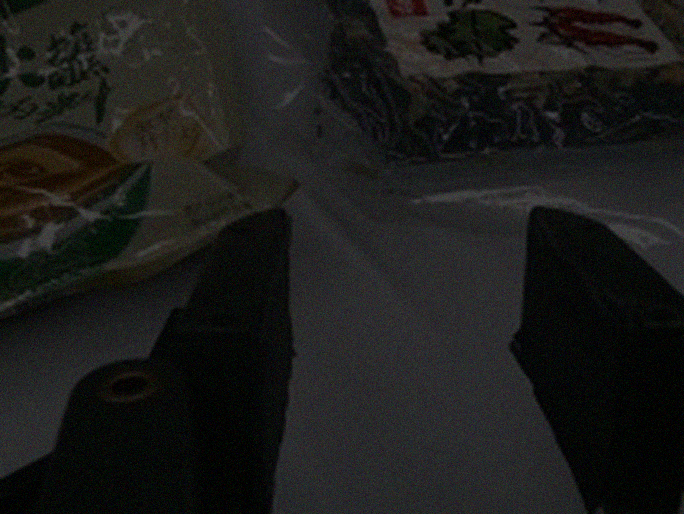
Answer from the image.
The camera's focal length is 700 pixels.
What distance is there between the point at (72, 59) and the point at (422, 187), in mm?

~119 millimeters

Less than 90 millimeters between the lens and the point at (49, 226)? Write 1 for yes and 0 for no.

0

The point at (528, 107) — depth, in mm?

~213 millimeters

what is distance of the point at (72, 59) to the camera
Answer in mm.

~217 millimeters

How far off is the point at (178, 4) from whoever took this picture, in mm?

~220 millimeters

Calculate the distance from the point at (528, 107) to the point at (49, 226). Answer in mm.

~141 millimeters

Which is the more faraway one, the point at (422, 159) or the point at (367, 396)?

the point at (422, 159)

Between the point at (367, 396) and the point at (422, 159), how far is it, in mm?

~69 millimeters

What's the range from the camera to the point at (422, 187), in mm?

~188 millimeters

